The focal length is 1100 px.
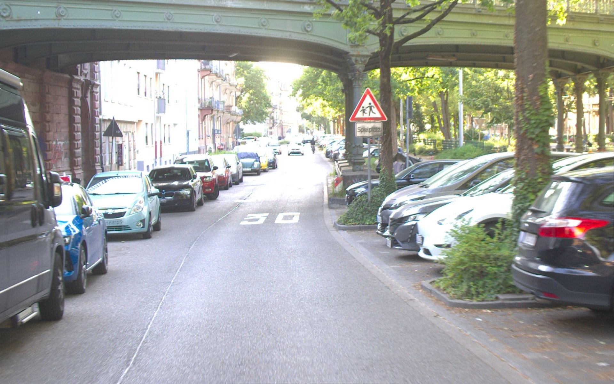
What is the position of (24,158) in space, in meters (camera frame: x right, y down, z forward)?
(-2.62, -0.28, 10.26)

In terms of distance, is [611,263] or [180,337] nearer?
[611,263]

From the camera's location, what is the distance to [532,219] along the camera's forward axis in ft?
34.5

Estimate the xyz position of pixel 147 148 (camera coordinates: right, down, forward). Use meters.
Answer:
(-8.86, -2.24, 61.52)

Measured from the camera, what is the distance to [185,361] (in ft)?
29.3

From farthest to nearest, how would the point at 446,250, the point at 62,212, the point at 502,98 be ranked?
the point at 502,98
the point at 446,250
the point at 62,212

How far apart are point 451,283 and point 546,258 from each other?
2.57 m

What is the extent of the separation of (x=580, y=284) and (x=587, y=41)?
33.0 m

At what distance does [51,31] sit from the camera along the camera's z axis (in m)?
32.4

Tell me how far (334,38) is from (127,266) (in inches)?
703

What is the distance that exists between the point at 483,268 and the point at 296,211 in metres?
19.4

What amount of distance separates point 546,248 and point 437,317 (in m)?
1.68

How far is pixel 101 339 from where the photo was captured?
33.5 feet

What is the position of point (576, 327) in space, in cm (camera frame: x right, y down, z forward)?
(252, 128, 1019)

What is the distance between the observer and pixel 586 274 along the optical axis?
9.47m

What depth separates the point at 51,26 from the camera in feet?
94.3

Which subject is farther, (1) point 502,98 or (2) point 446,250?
(1) point 502,98

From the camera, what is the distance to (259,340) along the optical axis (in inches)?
389

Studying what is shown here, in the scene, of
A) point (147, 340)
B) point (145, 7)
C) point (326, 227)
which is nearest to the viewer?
point (147, 340)

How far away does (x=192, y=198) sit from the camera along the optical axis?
33812mm

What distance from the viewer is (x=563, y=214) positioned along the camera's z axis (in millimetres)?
9731

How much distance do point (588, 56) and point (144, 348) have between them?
129 ft

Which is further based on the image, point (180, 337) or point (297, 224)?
point (297, 224)
